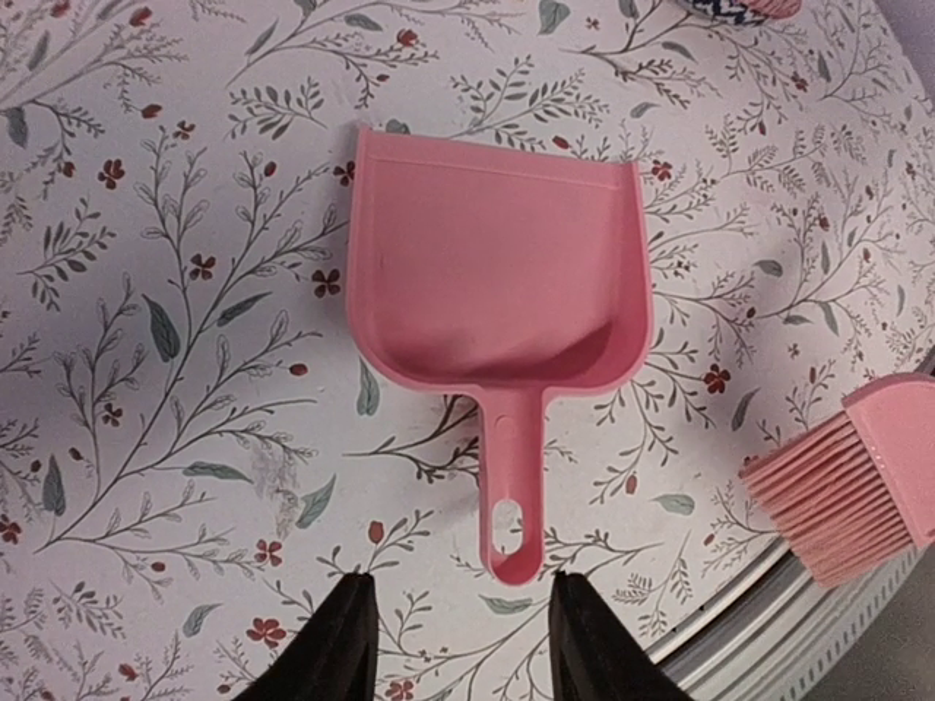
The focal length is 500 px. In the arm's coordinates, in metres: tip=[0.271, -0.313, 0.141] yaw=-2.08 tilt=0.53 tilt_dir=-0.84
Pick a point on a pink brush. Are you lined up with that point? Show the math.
Pink brush: pixel (849, 489)
Going straight down, the gripper lands at: (411, 471)
Gap right in the image: about 0.198 m
Gap up in the image: about -0.014 m
Image right, in the arm's axes = (cos(yaw), sin(yaw)) = (cos(-2.08), sin(-2.08)) = (-0.487, -0.873)
Image up, in the arm's axes = (-sin(yaw), cos(yaw)) = (0.873, -0.487)
Move = gap right * image right + gap up * image up = 0.198 * (-0.487, -0.873) + (-0.014) * (0.873, -0.487) = (-0.109, -0.166) m
New position = tip + move = (0.271, -0.313) + (-0.109, -0.166) = (0.162, -0.479) m
Length of the move = sqrt((-0.109)^2 + (-0.166)^2) = 0.199 m
Lined up (within 0.02 m)? 0.199 >= 0.02, so no
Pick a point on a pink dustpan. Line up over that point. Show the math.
Pink dustpan: pixel (498, 266)
Going straight down, the gripper lands at: (411, 471)
Gap right in the image: about 0.042 m
Gap up in the image: about 0.097 m
Image right, in the arm's axes = (cos(yaw), sin(yaw)) = (cos(-2.08), sin(-2.08)) = (-0.487, -0.873)
Image up, in the arm's axes = (-sin(yaw), cos(yaw)) = (0.873, -0.487)
Move = gap right * image right + gap up * image up = 0.042 * (-0.487, -0.873) + 0.097 * (0.873, -0.487) = (0.064, -0.084) m
New position = tip + move = (0.271, -0.313) + (0.064, -0.084) = (0.335, -0.397) m
Length of the move = sqrt(0.064^2 + (-0.084)^2) = 0.106 m
Lined up to begin with (within 0.02 m)? 0.106 >= 0.02, so no
